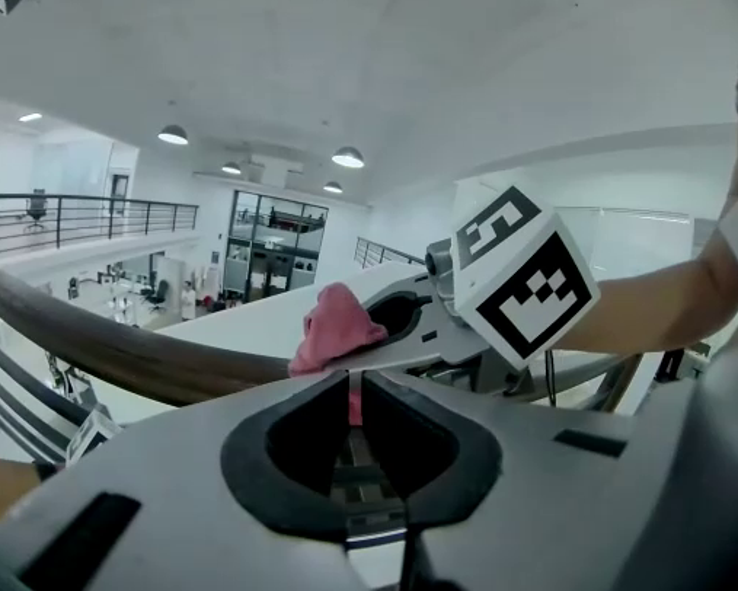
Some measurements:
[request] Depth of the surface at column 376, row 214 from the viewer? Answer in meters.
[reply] 6.84
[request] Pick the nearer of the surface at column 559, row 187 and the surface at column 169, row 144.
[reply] surface at column 559, row 187
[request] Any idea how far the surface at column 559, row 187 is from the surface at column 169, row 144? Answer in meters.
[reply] 8.75
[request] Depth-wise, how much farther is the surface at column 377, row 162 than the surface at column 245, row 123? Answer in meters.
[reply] 1.69
